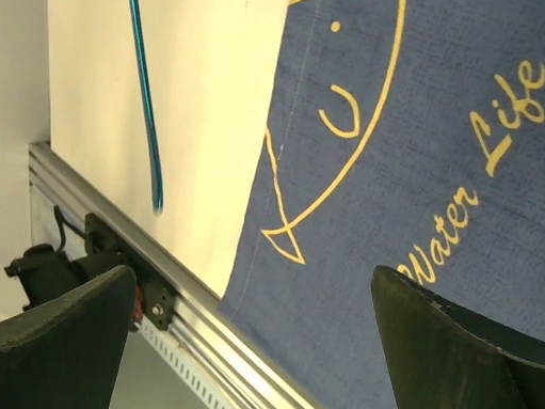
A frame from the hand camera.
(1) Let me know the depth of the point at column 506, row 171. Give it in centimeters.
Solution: Somewhere near 23 cm.
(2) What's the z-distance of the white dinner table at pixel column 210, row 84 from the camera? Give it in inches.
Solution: Somewhere near 15 in.
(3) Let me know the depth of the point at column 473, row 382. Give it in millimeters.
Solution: Its depth is about 81 mm.
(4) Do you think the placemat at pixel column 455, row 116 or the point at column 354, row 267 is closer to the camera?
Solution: The placemat at pixel column 455, row 116 is nearer.
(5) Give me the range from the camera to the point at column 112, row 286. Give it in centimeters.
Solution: About 12 cm.
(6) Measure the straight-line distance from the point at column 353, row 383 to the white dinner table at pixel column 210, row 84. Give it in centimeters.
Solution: My estimate is 28 cm.
